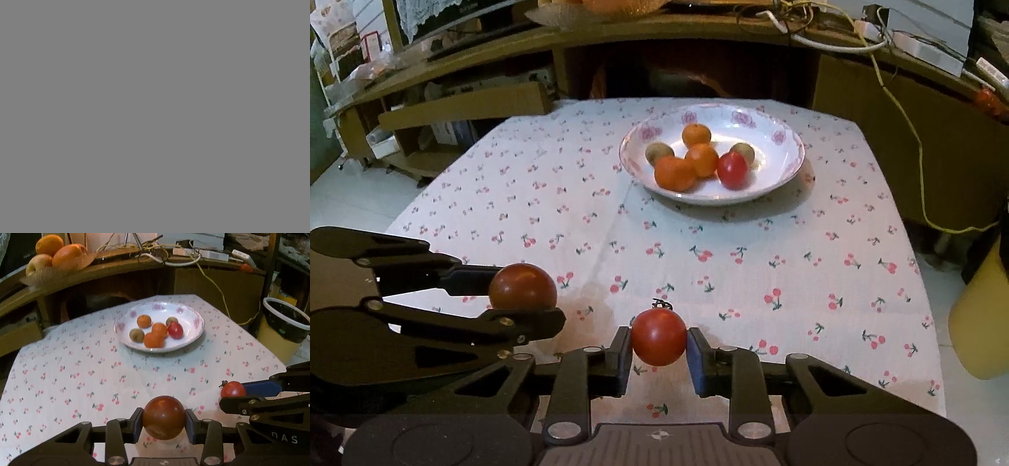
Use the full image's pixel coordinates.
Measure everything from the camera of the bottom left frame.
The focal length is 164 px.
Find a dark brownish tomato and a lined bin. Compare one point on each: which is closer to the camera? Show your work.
Dark brownish tomato: at (164, 420), depth: about 12.3 cm
Lined bin: at (288, 320), depth: about 43.7 cm
Compare the depths: 12.3 < 43.7
Answer: dark brownish tomato
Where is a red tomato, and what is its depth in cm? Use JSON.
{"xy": [175, 330], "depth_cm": 29.4}
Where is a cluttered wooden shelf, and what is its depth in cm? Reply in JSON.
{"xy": [119, 272], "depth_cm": 36.0}
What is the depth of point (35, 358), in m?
0.285
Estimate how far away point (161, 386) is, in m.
0.242
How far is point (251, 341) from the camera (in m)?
0.312
